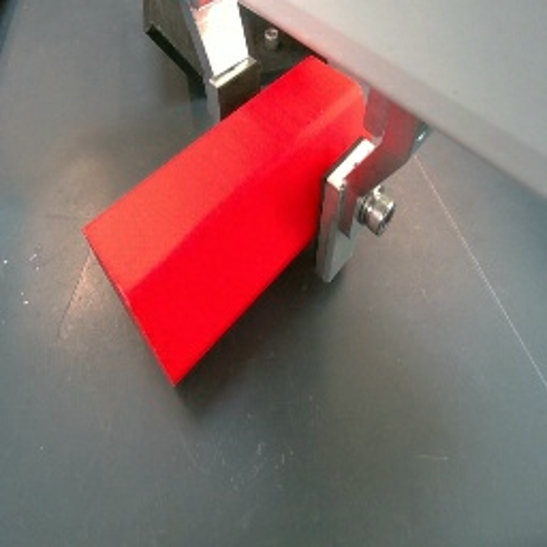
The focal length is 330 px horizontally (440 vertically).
Operator: Please compute the straight-line distance between the tabletop located at [426, 409] and pixel [293, 428]. No need to be exact.
Robot: It comes to 2 in.
Operator: How far does the camera sit from the tabletop located at [426, 409]? No need to be exact.
Robot: Close to 5 in.
Operator: What's the depth of pixel [533, 498] in this frame? No need to be exact.
Robot: The depth is 4 in.
Operator: Need depth of pixel [385, 372] from the camera. No need to be exact.
Robot: That's 5 in.
Operator: Give the depth of pixel [122, 35] relative to the camera. No need to be exact.
Robot: Looks like 10 in.
Operator: I want to know how far pixel [368, 176] is from the camera. No need to be exact.
Robot: About 4 in from the camera.
Operator: What's the distance to pixel [67, 398] from the camera position? No need to be exact.
Robot: It's about 5 in away.
Operator: Which is the more faraway one, pixel [293, 428] or pixel [513, 195]?
Robot: I'd go with pixel [513, 195].
